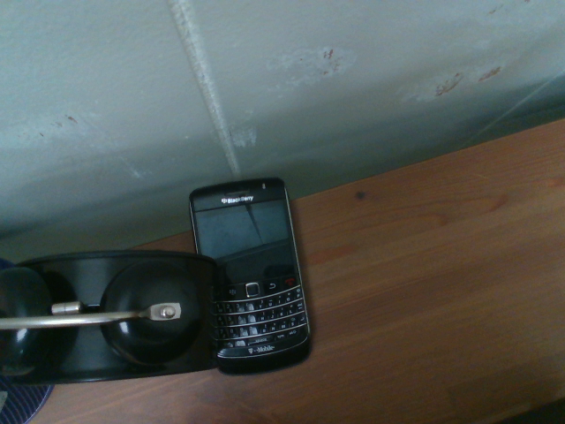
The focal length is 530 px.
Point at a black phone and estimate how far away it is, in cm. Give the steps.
Pixel: (242, 223)
Edges: (235, 182), (267, 370)
Apparent span = sqrt((267 - 235)**2 + (370 - 182)**2) = 191 px
Physical span ~ 11.2 cm
Depth = focal length * physical span / apparent span = 530 * 11.2 / 191 = 31.1 cm
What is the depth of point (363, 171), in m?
0.48
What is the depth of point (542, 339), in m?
0.33
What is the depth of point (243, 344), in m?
0.31
